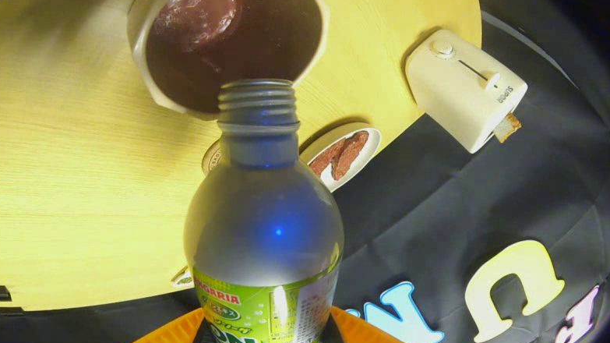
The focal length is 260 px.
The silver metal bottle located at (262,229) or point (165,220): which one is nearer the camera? the silver metal bottle located at (262,229)
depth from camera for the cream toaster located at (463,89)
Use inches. roughly 11 inches
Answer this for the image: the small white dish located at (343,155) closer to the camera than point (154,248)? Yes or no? no
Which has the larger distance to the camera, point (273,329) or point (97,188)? point (97,188)
